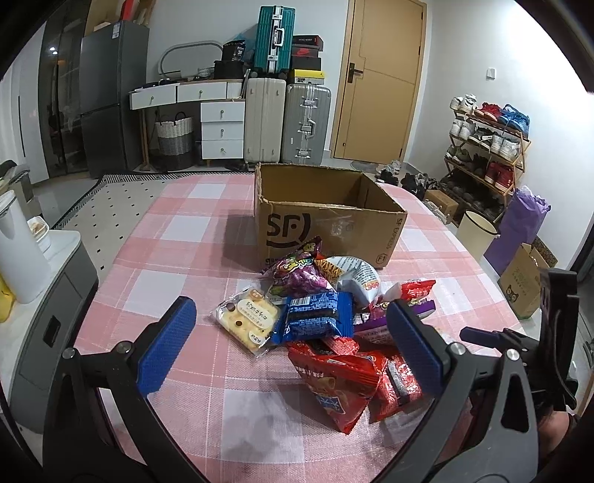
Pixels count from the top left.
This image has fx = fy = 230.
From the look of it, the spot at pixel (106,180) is one hundred eighty-nine centimetres from the camera.
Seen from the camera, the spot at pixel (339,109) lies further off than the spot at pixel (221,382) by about two hundred thirty centimetres.
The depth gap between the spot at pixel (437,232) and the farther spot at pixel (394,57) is one hundred fifty-five centimetres.
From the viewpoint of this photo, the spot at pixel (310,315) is twenty-five centimetres away.
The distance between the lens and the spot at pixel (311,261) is thirty-one centimetres.
